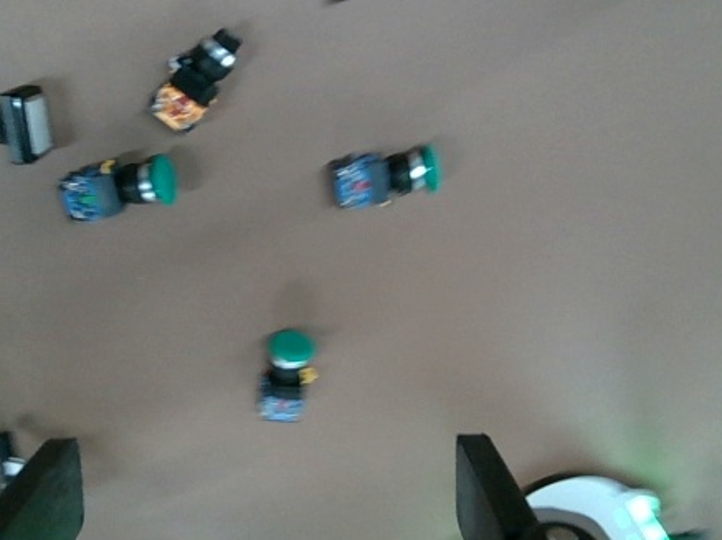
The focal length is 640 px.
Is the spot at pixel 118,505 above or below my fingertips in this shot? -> below
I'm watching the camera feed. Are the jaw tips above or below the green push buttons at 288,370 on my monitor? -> below
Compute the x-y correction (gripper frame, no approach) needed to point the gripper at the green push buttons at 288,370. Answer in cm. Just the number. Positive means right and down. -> -0.5, 11.4
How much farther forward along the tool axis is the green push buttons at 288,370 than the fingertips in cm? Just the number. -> 36.5
